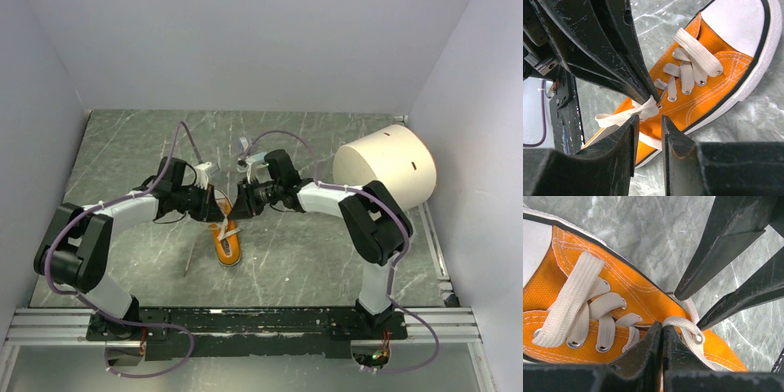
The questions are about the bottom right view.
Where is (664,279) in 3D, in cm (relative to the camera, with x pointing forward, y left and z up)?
(21.4, -1.0, 1.4)

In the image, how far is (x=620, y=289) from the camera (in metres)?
0.15

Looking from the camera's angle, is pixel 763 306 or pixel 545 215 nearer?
pixel 545 215

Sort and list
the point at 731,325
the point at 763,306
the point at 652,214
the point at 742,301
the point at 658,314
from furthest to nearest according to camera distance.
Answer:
the point at 763,306 → the point at 731,325 → the point at 652,214 → the point at 658,314 → the point at 742,301

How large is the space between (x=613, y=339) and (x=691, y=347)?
4.9 centimetres

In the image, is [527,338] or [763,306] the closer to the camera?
[527,338]

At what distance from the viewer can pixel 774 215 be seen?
0.14 m

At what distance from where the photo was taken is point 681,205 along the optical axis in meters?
0.22

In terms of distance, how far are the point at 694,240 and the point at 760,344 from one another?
0.577ft

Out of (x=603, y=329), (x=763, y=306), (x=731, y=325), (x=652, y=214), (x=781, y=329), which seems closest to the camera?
(x=603, y=329)

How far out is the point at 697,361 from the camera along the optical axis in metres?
0.08

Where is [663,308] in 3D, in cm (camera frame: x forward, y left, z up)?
(17.3, -0.8, -1.1)

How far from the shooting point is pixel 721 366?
0.598 ft

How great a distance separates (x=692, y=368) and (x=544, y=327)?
76mm

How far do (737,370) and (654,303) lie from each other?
0.10 meters

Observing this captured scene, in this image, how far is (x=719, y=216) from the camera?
0.350 feet

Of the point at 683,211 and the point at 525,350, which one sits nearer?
the point at 525,350

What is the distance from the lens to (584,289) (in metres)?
0.12

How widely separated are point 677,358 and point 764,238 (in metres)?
0.26

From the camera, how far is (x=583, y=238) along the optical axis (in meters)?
0.15

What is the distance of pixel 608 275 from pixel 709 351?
0.329ft

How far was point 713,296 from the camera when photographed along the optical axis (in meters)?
0.25

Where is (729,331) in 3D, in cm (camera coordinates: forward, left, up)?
(26.3, -9.1, -4.5)
